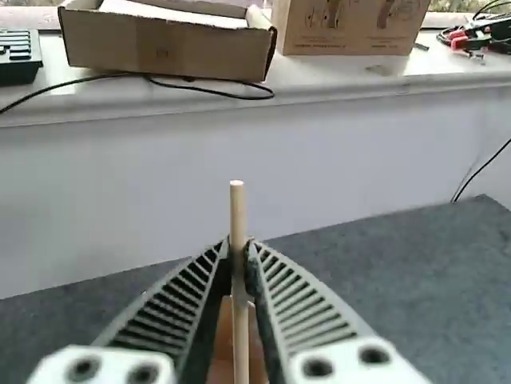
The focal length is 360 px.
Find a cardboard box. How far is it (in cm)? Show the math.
Pixel: (164, 41)
Opposite edges: (61, 29), (274, 44)
Size in pixels = sqrt((274 - 61)**2 + (44 - 29)**2) = 214 px
Physical size ~ 19.3 cm
Depth = focal length * physical size / size in pixels = 360 * 19.3 / 214 = 32.5 cm
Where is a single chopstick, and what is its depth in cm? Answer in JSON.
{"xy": [237, 210], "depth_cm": 13.2}
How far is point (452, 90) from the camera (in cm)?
50.5
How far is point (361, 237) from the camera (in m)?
0.580
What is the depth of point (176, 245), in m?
0.503
